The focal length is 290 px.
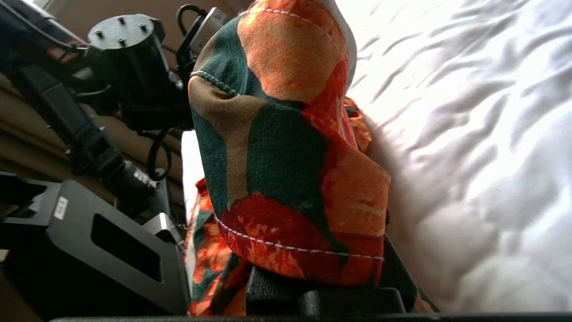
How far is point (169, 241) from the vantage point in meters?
0.62

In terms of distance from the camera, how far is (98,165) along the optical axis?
68.5cm

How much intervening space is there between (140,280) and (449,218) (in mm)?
416

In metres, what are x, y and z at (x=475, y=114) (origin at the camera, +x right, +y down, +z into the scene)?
(0.213, -0.053, 0.320)

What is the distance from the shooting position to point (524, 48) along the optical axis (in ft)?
1.06

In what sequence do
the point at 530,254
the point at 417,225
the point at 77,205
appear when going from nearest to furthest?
the point at 530,254, the point at 417,225, the point at 77,205

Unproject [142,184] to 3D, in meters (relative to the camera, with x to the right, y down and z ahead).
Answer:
(-0.387, 0.064, 0.770)

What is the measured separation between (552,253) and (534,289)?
1.26 inches

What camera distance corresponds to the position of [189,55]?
0.31 m

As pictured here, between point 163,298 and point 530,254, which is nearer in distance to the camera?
point 530,254

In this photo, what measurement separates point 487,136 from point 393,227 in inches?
5.42

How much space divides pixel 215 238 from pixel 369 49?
425 millimetres

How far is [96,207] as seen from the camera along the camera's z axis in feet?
1.43

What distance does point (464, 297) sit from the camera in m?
0.24

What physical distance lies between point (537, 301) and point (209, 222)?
1.461 feet

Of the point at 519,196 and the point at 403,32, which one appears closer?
the point at 519,196

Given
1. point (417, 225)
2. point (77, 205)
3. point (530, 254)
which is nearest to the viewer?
point (530, 254)

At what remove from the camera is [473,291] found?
24.3cm

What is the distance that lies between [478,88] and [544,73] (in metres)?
0.06

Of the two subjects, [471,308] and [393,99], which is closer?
[471,308]

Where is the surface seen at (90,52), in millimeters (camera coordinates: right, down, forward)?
(-203, -112, 294)

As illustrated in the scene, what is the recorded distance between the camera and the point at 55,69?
1.171 feet

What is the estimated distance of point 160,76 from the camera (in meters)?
0.32
